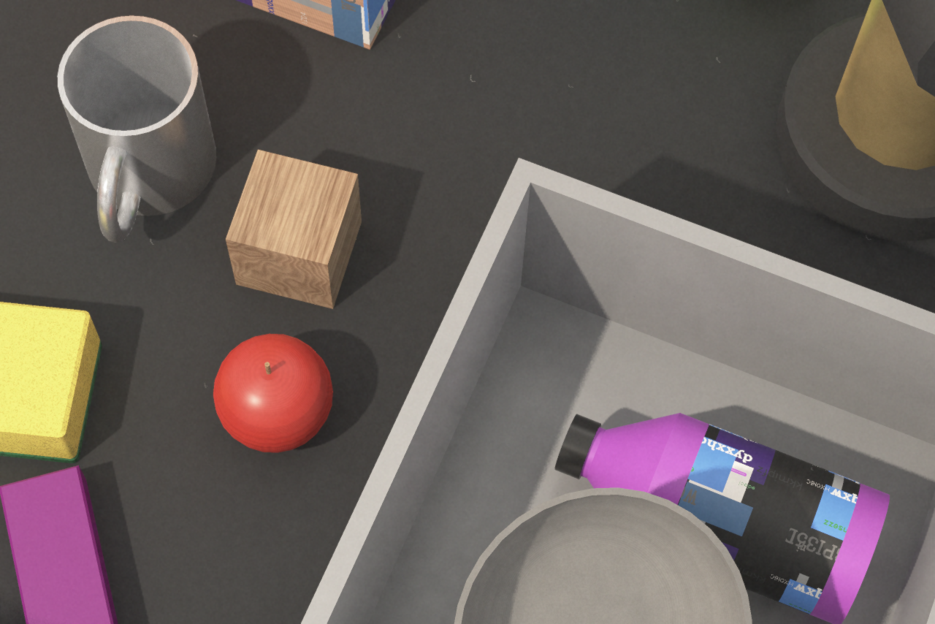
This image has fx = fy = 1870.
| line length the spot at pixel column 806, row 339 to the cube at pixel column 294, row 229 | 26.4cm. |
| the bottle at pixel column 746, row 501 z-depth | 88.6cm. |
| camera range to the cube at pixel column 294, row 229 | 96.1cm. |
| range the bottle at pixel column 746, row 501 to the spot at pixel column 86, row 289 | 37.1cm. |
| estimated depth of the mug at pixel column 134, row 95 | 103.7cm. |
